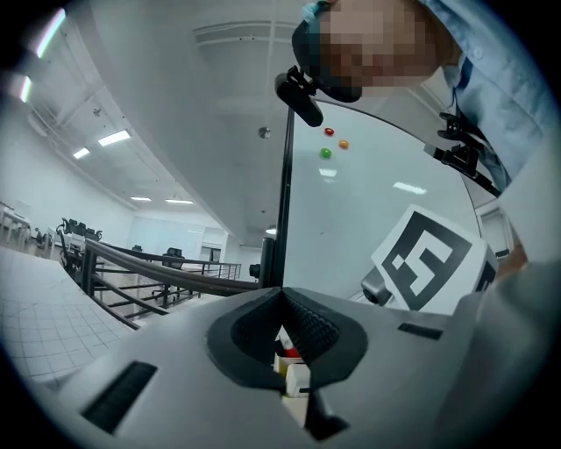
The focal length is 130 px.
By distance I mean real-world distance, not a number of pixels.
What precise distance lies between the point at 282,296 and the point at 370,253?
22.1 centimetres

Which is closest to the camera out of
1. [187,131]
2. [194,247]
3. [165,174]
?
[187,131]

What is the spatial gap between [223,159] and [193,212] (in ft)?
11.500

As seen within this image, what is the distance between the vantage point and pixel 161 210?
4.633 meters

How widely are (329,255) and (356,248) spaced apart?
0.196 ft

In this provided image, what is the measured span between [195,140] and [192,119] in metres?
0.321

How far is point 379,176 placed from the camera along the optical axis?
29.2cm

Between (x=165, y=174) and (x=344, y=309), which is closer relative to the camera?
(x=344, y=309)

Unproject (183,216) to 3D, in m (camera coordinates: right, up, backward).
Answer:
(-3.996, 0.368, -4.713)

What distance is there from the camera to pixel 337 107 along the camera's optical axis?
39.5 centimetres

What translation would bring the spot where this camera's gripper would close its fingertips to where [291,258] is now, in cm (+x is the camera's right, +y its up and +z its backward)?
(1.0, -0.3, -11.1)

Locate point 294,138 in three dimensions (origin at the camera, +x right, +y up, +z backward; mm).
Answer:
(37, 227, -311)

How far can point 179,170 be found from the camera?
1.551 m

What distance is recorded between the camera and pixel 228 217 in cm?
366.7

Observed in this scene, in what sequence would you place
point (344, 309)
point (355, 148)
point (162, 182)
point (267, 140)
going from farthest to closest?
1. point (162, 182)
2. point (267, 140)
3. point (355, 148)
4. point (344, 309)

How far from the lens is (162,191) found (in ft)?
12.643

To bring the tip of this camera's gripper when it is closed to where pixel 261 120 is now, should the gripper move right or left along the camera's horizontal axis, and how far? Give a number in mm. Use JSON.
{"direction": "left", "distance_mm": 351}

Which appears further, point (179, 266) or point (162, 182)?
point (162, 182)

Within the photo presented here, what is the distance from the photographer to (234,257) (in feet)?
16.730

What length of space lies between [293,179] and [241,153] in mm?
2915

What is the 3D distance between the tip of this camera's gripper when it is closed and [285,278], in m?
0.106

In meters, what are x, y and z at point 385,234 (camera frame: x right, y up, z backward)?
(0.227, -0.021, -0.244)

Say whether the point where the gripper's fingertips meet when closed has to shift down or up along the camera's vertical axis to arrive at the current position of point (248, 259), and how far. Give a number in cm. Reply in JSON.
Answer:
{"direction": "down", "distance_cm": 133.5}

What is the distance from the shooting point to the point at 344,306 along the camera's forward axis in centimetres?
6.7

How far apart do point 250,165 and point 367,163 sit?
297.6cm

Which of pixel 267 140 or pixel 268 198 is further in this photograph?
pixel 268 198

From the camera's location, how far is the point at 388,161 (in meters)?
0.316
